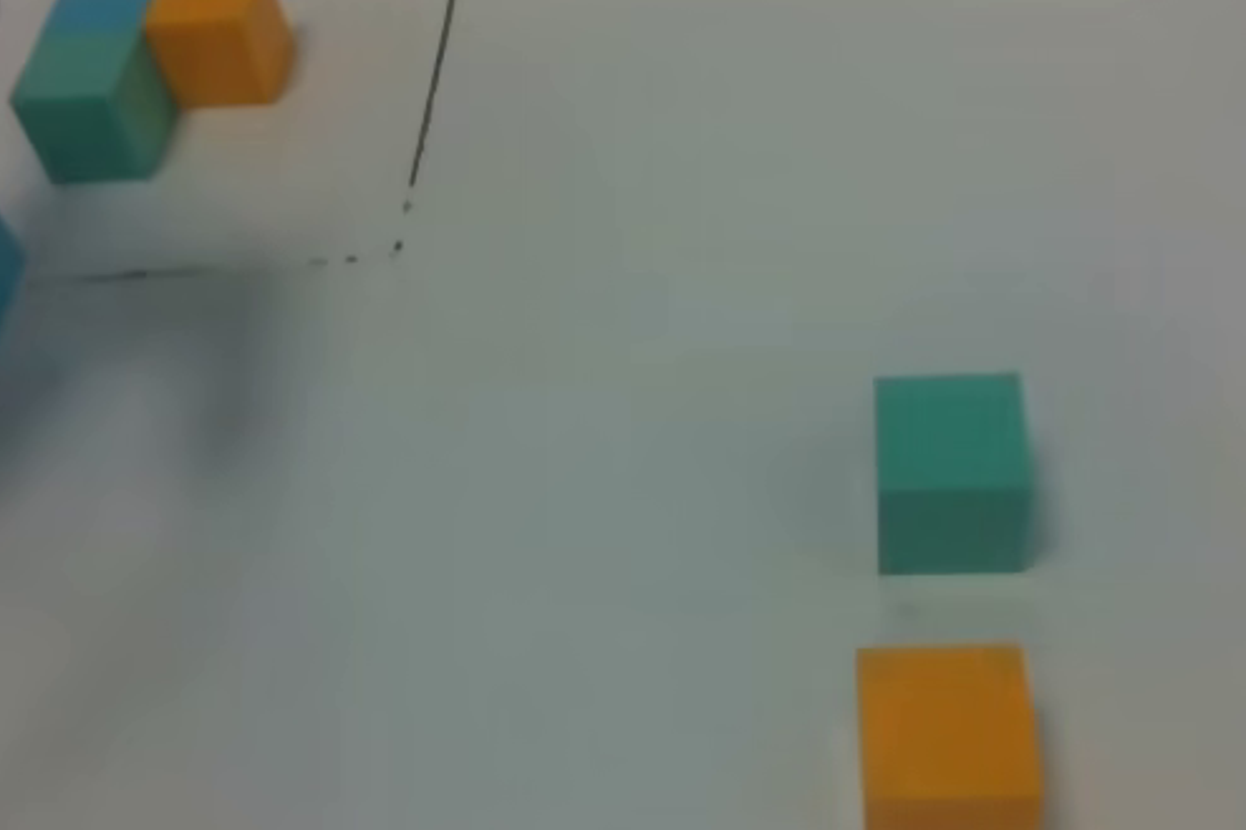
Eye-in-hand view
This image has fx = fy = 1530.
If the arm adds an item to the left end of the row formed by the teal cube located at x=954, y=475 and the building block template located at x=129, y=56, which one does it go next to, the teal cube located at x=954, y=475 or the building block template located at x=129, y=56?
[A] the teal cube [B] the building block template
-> B
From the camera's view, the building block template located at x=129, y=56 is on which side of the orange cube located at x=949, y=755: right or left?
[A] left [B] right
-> A
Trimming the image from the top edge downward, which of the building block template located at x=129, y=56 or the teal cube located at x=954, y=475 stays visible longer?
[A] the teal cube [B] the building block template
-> A
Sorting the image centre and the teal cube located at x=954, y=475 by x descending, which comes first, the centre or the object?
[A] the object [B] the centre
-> A
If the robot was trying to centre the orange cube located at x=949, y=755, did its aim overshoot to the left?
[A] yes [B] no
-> A
